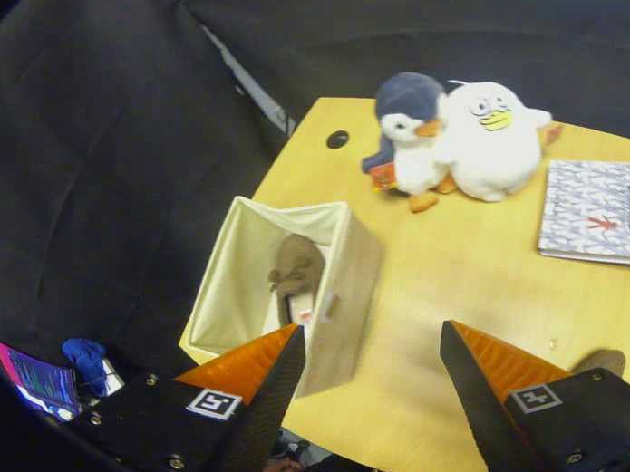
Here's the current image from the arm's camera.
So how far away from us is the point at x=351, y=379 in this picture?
The camera's distance to the point at x=351, y=379 comes out to 42.8 cm.
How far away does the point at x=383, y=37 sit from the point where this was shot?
Measured from the camera, the point at x=383, y=37 is 50.9 cm away.
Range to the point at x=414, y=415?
The depth at the point at x=414, y=415 is 35.6 cm.
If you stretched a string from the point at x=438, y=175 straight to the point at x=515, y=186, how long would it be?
The real-world distance between the point at x=438, y=175 and the point at x=515, y=186 is approximately 12.6 cm.
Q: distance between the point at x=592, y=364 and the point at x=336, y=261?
The distance of the point at x=592, y=364 from the point at x=336, y=261 is about 41.1 cm.
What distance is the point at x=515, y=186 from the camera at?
In this image, the depth of the point at x=515, y=186 is roughly 37.3 cm.
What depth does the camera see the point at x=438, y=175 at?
In this image, the depth of the point at x=438, y=175 is roughly 41.0 cm.
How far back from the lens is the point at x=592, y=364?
In camera coordinates, the point at x=592, y=364 has a depth of 24.2 cm.
